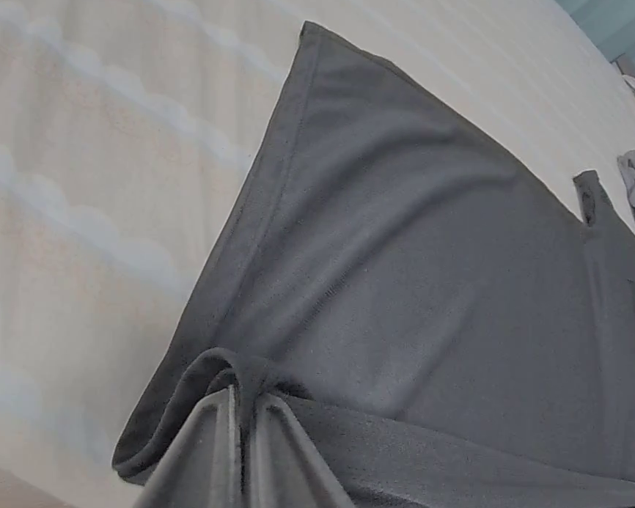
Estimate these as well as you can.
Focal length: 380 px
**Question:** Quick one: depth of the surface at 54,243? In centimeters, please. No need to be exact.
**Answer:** around 14 cm

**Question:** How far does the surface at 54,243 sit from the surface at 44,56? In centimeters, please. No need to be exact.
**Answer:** around 11 cm

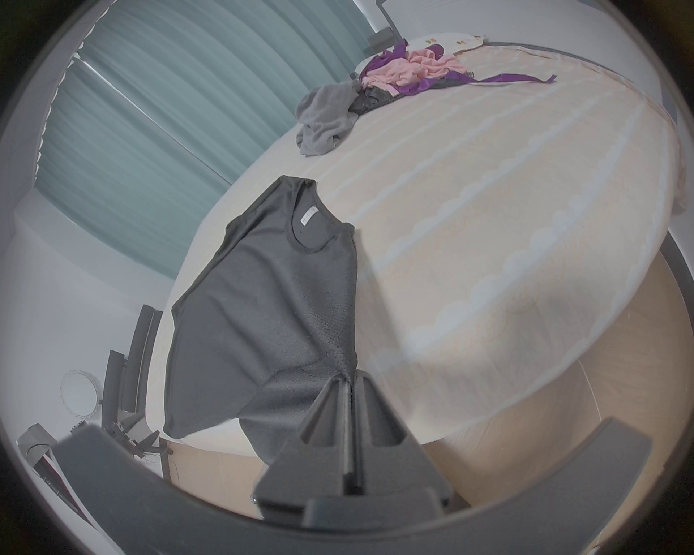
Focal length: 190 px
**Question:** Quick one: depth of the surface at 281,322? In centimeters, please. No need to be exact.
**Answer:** around 18 cm

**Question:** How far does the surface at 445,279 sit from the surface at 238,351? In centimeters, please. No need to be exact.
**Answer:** around 24 cm

